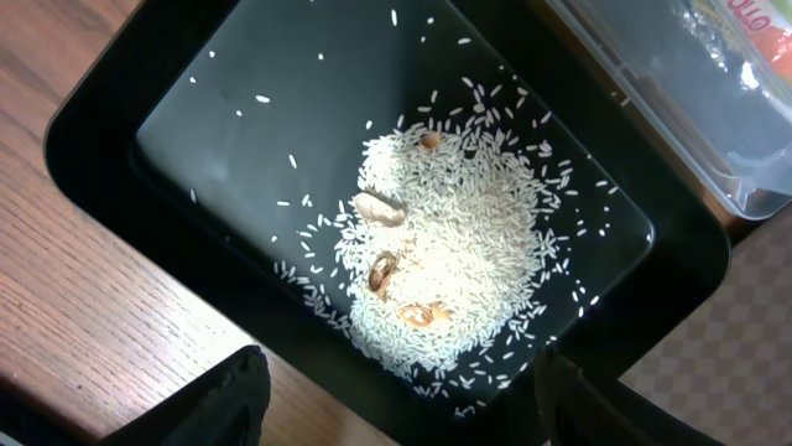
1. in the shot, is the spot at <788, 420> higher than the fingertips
no
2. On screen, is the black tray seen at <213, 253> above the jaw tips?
yes
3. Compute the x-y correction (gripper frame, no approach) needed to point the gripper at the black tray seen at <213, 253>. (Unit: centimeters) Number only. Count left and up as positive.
9.5, -3.2
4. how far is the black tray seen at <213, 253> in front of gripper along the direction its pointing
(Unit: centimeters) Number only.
10.7
